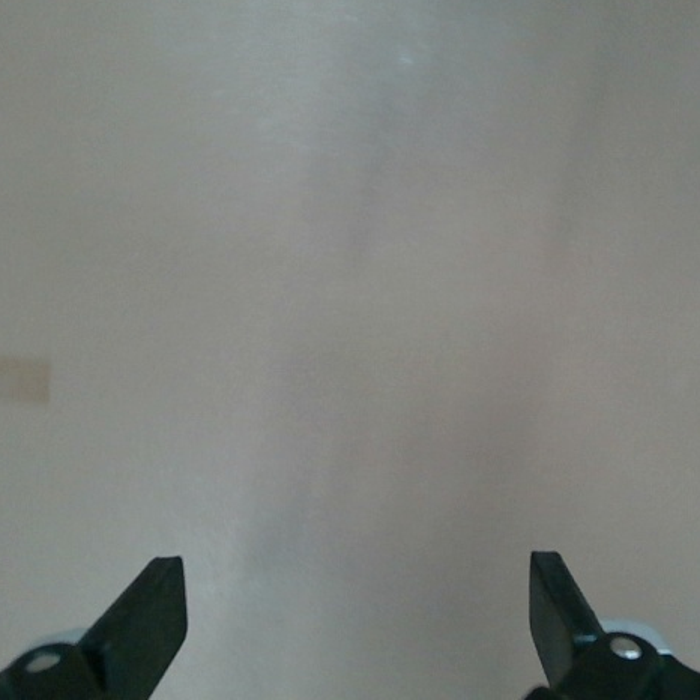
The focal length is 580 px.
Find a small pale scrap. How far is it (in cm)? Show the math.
Position in the image: (14, 377)
Edges: (18, 356), (18, 401)
Apparent size = 401 − 356 = 45 px
Real size ≈ 2.3 cm
Distance from the camera = focal length × real size ÷ apparent size = 580 × 2.3 ÷ 45 = 29.6 cm
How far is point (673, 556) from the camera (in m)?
0.332
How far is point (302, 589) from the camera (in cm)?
31.7
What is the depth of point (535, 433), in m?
0.312
